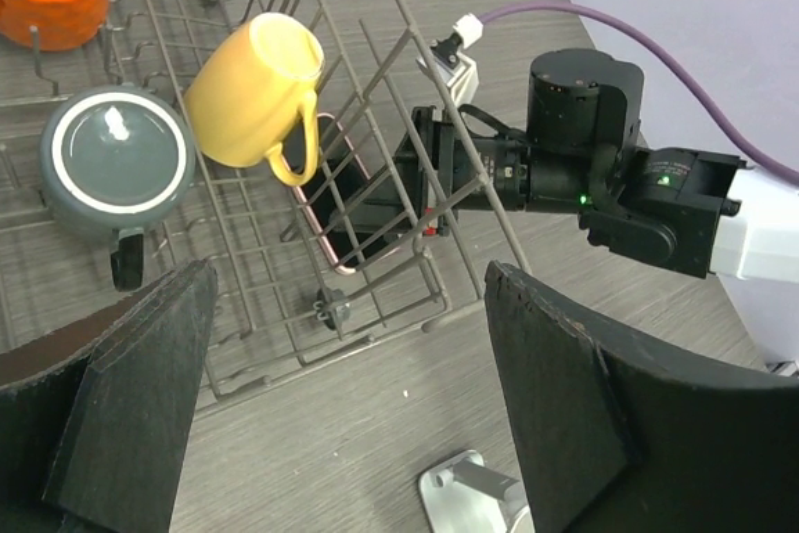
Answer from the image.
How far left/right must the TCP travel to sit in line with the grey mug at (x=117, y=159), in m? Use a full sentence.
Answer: Measured left/right from the fingertips, the grey mug at (x=117, y=159) sits 0.134 meters left.
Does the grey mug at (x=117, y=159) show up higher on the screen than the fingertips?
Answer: Yes.
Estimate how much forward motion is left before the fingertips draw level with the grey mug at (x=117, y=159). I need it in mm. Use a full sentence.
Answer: Depth-wise, along the approach, the grey mug at (x=117, y=159) lies in front of the fingers by 135 millimeters.
